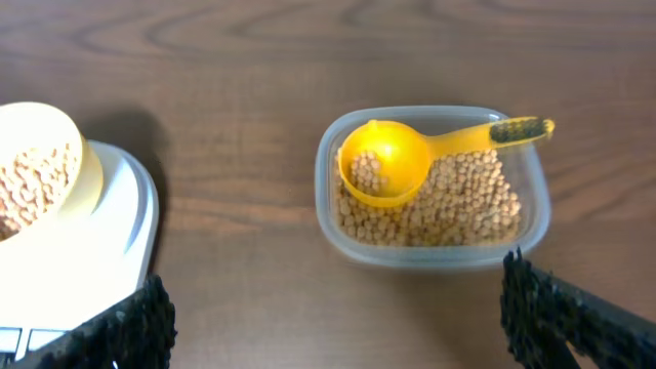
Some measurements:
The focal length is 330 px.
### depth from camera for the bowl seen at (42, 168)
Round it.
Roughly 0.27 m.

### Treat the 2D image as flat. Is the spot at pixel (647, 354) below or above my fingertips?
Below.

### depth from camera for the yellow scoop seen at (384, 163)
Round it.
Roughly 0.26 m.

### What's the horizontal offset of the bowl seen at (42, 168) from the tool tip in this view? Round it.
0.23 m to the left.

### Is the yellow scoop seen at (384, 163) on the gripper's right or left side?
Right.

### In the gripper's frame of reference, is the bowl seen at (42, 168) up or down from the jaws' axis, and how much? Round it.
0.03 m down.

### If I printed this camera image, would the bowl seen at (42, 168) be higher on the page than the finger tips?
Yes.

